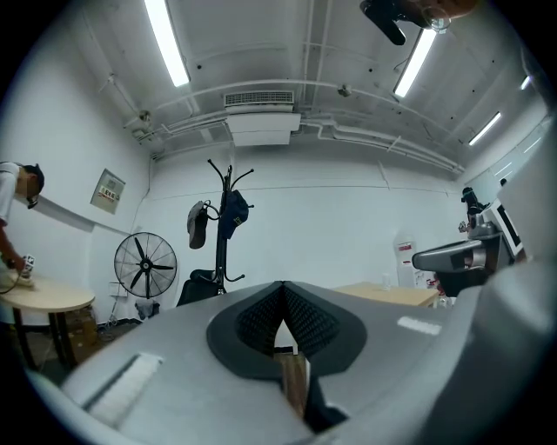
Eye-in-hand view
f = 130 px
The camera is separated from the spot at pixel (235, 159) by 1961 millimetres.
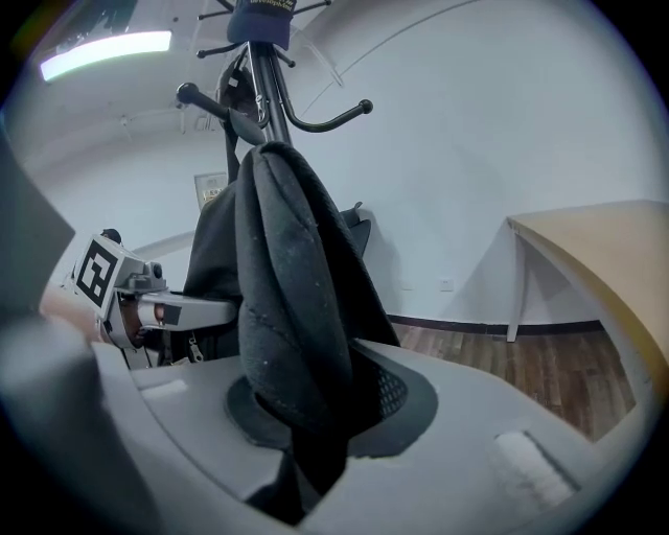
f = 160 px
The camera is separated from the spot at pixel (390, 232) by 1048 millimetres.
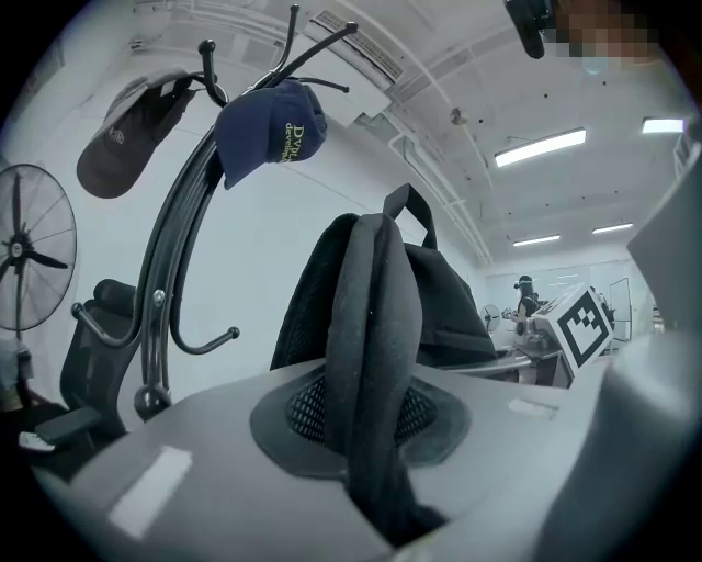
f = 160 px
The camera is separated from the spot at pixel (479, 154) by 1525 millimetres.
